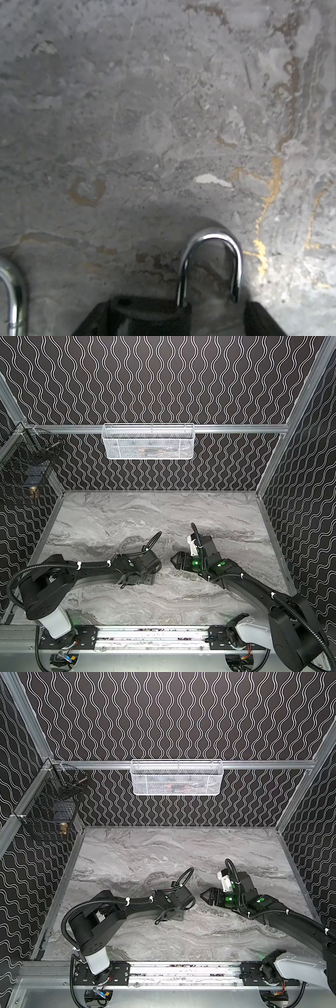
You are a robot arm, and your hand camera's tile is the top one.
(1) Does aligning the hand with the chrome shackle near <211, 235> involve moving right?
Solution: yes
(2) Please tell me how far I should go up or down in the gripper's frame to center on the chrome shackle near <211, 235>. I need it in cm.
Solution: up 3.0 centimeters
